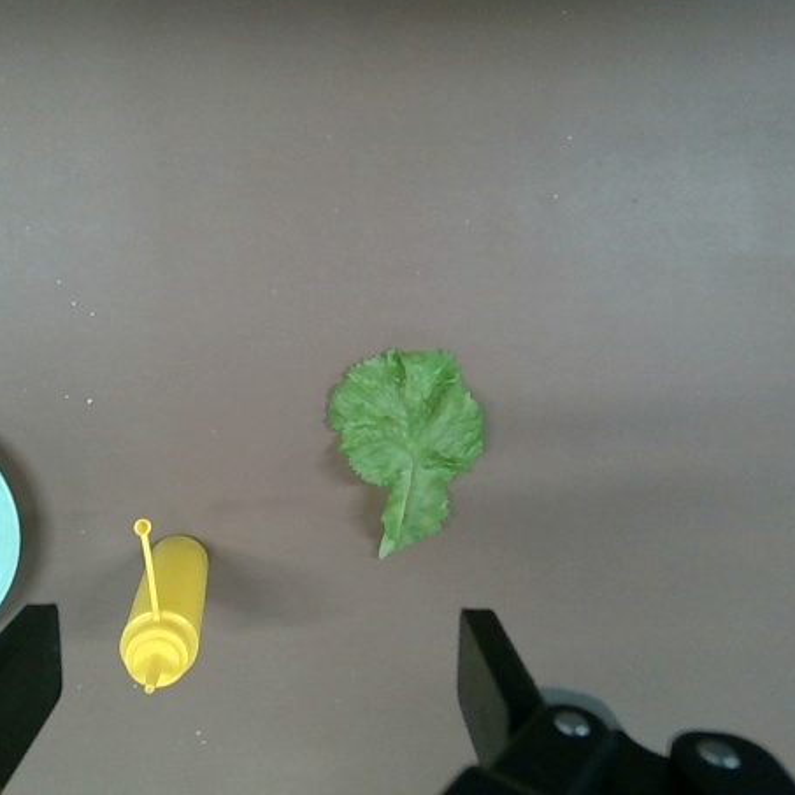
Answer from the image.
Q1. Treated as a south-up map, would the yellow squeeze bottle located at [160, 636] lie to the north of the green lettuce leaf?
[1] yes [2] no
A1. 1

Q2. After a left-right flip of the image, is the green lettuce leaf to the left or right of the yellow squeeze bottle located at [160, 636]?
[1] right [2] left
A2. 2

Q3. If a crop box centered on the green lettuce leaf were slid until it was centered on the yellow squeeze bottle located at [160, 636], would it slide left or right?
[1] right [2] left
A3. 2

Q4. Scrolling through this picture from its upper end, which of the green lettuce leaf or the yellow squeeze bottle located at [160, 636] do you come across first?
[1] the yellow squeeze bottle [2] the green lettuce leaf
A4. 2

